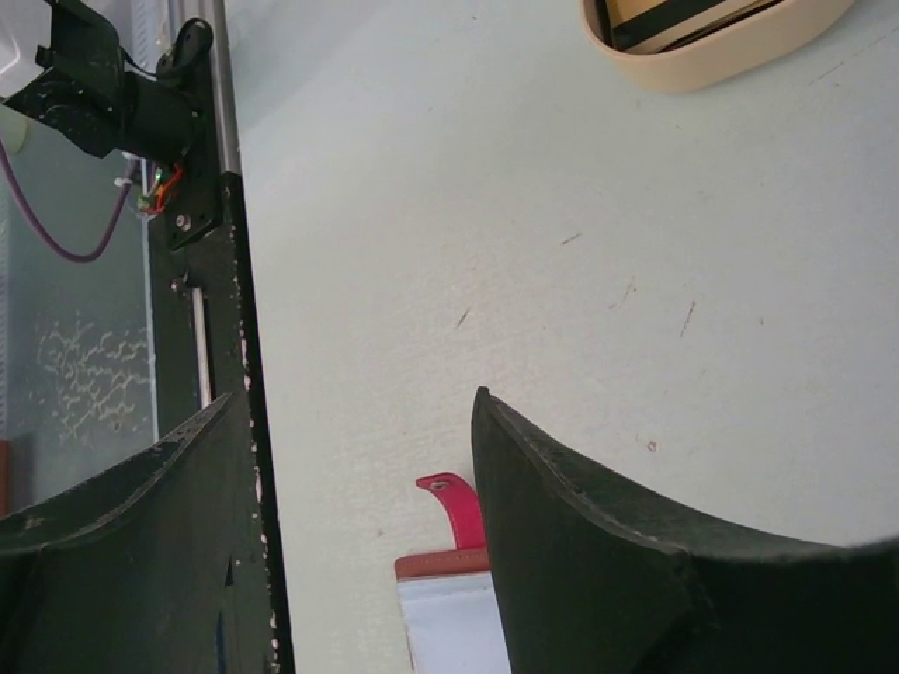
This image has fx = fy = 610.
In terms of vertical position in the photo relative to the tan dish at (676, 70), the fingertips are further down.
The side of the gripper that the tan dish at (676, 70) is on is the right.
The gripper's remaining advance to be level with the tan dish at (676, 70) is 16.0cm.
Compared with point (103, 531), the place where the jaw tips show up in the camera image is higher.
